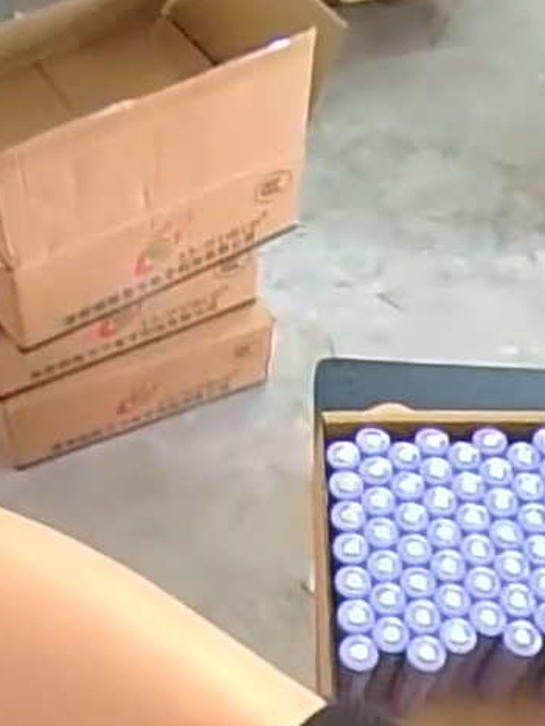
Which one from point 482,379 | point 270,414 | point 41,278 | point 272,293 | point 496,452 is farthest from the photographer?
point 272,293

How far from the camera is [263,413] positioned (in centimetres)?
131.6

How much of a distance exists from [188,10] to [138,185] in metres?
0.287

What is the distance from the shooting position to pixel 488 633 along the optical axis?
0.406 metres

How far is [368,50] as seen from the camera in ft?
5.541

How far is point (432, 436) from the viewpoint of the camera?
1.493ft

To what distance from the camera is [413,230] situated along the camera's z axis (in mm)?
1557

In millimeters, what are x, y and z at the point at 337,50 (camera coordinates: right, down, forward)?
(100, -479, 1703)

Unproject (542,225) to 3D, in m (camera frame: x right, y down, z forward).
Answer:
(0.380, -0.192, 1.559)

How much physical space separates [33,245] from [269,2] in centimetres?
37.8

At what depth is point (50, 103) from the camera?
3.766 ft

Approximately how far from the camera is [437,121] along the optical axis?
5.647ft

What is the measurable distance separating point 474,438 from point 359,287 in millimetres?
1044

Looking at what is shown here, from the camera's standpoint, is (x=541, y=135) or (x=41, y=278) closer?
(x=41, y=278)

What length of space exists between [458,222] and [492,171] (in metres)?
0.113

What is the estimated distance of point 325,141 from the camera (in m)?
1.578

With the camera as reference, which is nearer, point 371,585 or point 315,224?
point 371,585

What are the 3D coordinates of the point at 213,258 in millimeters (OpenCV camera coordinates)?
(-61, -108, 1141)

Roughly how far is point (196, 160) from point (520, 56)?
82.5 centimetres

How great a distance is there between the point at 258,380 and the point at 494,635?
933 mm

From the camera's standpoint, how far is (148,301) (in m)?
1.170

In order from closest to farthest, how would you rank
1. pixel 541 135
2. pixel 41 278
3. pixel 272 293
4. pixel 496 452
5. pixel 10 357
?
pixel 496 452 → pixel 41 278 → pixel 10 357 → pixel 272 293 → pixel 541 135
